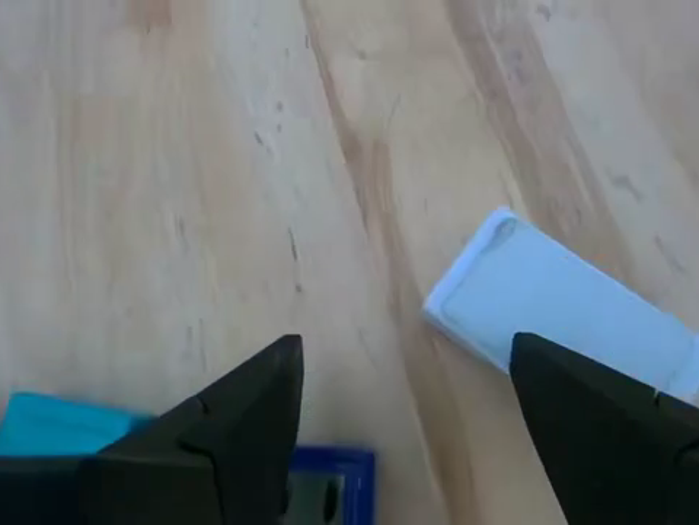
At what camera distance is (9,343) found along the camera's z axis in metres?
0.137

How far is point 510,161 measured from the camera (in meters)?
0.135

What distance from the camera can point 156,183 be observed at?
14.6cm

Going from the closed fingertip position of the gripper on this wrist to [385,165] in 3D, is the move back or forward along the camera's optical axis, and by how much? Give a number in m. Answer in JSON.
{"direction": "forward", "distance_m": 0.030}

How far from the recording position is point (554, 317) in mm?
111

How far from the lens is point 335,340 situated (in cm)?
12.8

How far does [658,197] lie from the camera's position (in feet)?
0.420

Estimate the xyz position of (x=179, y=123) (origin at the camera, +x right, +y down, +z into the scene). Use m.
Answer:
(-0.053, -0.044, 0.150)

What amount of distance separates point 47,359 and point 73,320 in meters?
0.013

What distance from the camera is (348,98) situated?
5.75 inches

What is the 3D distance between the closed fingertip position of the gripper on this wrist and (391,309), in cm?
2.1

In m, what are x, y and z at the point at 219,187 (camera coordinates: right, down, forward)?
(-0.039, -0.022, 0.143)

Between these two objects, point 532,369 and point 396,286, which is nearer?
point 532,369

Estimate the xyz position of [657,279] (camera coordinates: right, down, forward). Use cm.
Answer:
(8.2, 0.4, 12.3)

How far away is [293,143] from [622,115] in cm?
9.8

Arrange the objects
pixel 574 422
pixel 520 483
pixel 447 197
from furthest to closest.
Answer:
pixel 447 197
pixel 520 483
pixel 574 422

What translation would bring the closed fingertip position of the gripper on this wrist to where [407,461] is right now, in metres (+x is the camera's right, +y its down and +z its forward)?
(0.002, 0.030, 0.009)

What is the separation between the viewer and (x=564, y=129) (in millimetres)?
136

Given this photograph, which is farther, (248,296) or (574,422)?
(248,296)

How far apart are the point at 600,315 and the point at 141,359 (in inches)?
4.74

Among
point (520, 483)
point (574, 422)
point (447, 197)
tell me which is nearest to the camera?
point (574, 422)

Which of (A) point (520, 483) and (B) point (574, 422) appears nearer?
(B) point (574, 422)

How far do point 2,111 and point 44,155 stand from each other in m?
0.025

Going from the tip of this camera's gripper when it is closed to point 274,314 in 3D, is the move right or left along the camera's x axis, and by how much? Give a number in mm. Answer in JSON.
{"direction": "left", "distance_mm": 34}

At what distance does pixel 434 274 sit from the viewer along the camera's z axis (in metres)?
0.129
